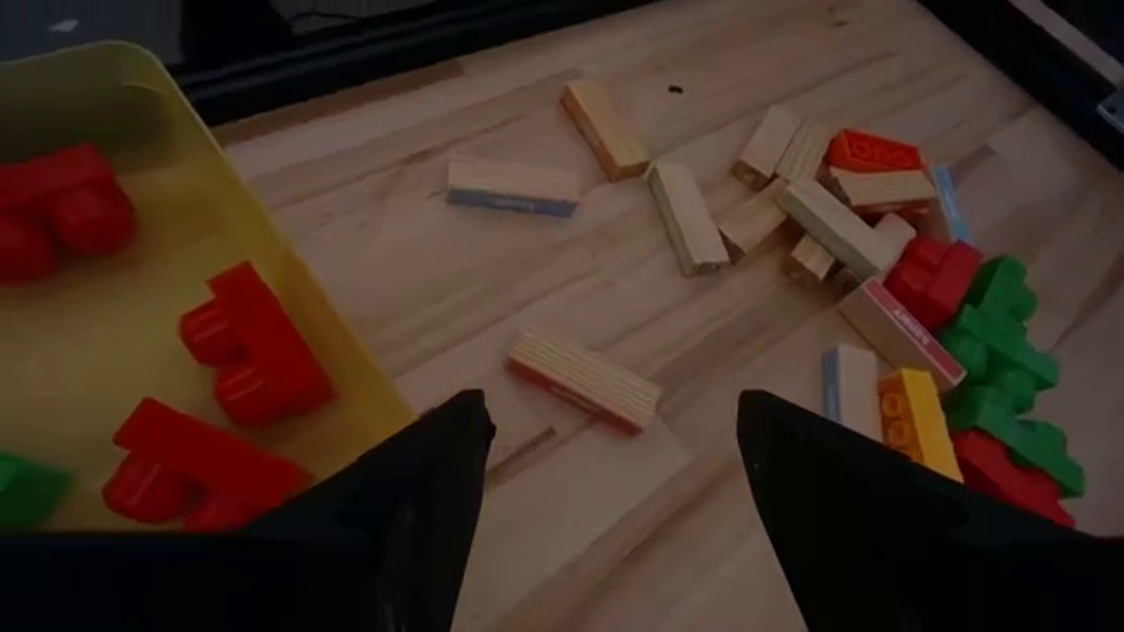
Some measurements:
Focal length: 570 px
the loose bar_width: 2.7 centimetres
line length the loose bar near (x=583, y=380) to the yellow tray near (x=106, y=316): 21.7 centimetres
length estimate for the loose bar: 7.8 centimetres
